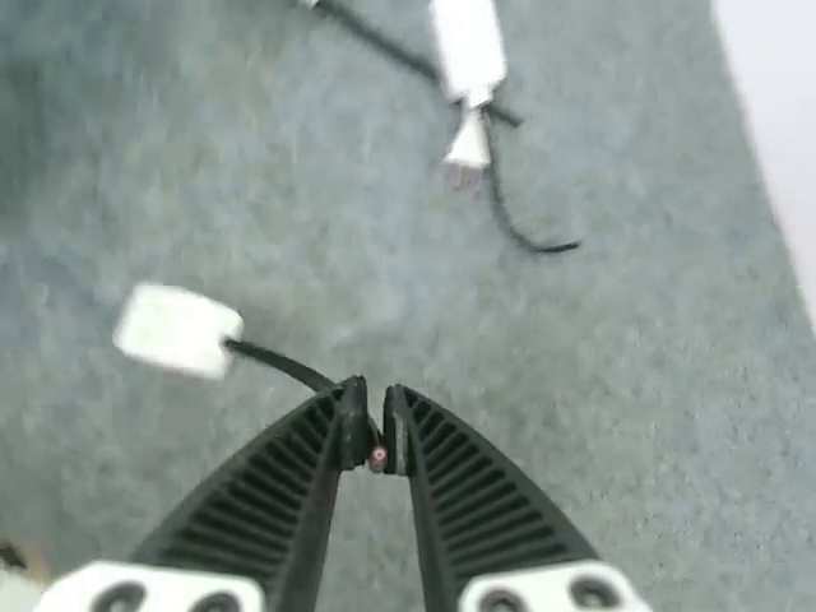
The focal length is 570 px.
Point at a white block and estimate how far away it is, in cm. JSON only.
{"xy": [177, 332], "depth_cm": 27.3}
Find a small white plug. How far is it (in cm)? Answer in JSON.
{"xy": [469, 147], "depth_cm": 33.4}
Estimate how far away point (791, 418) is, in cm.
46.1
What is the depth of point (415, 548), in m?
0.33
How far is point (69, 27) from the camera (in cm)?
25.1
